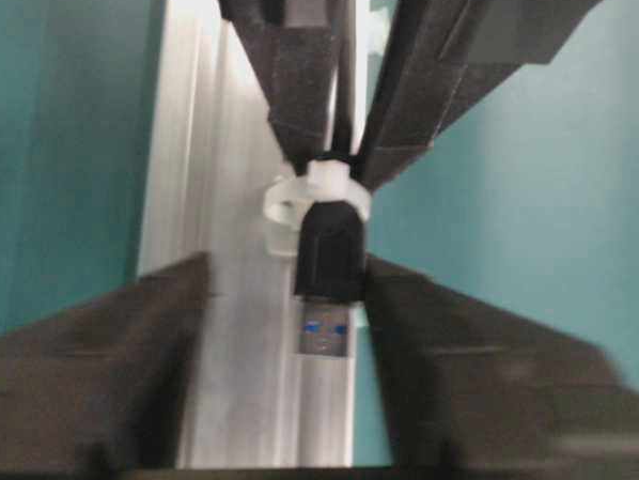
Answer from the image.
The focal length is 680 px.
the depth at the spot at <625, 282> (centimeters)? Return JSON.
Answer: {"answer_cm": 21.6}
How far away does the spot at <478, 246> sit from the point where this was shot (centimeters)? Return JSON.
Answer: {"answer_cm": 21.6}
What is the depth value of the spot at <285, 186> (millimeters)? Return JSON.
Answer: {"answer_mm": 152}
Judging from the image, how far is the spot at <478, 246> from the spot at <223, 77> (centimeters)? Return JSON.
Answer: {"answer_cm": 9.4}
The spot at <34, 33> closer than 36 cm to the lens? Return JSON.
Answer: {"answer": true}
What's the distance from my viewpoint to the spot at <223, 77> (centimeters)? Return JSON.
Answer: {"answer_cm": 19.7}
